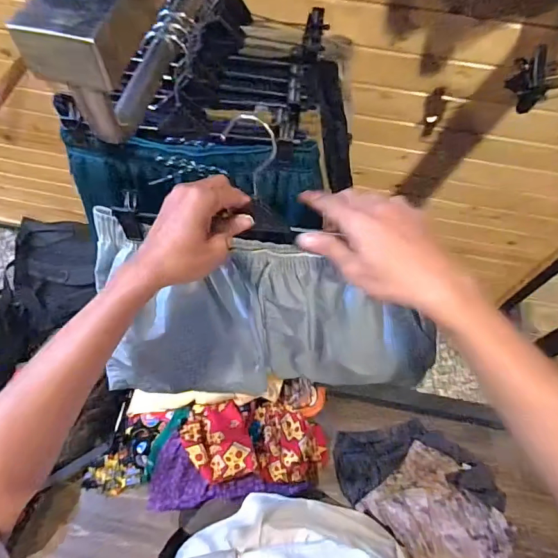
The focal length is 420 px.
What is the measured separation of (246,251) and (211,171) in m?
0.164

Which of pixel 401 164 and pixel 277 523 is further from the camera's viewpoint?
pixel 401 164

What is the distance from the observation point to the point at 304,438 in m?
1.328

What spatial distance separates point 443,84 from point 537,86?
0.941 feet

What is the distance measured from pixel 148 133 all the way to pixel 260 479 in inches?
41.33

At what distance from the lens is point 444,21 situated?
68.2cm

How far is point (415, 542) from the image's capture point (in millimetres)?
1257

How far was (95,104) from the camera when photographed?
0.335m

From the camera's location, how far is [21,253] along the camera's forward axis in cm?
139.5

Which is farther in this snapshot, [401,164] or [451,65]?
[401,164]

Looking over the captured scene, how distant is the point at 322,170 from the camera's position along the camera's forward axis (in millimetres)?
626

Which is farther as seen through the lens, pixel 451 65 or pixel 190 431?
pixel 190 431

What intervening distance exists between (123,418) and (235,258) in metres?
1.135

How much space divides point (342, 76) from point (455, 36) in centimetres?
19.4

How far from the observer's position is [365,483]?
52.59 inches

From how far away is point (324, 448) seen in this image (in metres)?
1.412

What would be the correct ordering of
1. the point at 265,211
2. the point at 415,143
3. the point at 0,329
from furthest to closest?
the point at 0,329, the point at 415,143, the point at 265,211

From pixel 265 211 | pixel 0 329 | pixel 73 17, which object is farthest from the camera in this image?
pixel 0 329

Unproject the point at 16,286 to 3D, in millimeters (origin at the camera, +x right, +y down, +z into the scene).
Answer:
(-872, 25, 1400)

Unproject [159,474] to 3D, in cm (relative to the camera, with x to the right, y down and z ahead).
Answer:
(-36.0, 59.0, 126.7)

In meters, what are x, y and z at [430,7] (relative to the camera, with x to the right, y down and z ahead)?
(0.242, -0.435, 0.674)

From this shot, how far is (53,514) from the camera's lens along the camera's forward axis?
1.348 metres

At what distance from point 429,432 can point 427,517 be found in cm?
24.9
